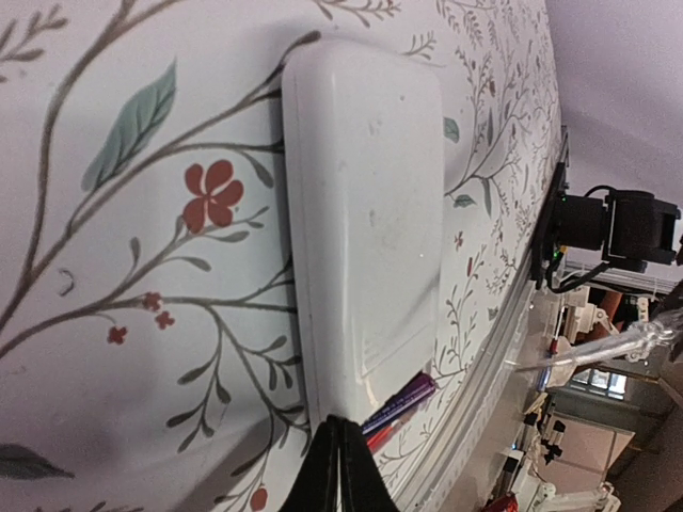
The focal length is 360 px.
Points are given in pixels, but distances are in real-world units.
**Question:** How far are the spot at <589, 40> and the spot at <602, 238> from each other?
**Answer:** 11.4 in or so.

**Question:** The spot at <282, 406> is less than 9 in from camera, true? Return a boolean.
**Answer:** True

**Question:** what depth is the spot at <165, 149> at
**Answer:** Somewhere near 2.4 in.

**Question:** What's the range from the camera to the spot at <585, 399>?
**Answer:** It's 113.8 in away.

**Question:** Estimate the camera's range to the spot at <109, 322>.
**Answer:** Roughly 2.3 in.

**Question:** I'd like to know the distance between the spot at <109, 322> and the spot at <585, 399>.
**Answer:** Around 160.8 in, point to point.

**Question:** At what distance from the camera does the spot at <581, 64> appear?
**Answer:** Approximately 15.8 in.

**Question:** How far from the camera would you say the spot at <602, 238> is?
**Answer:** That's 13.1 in.

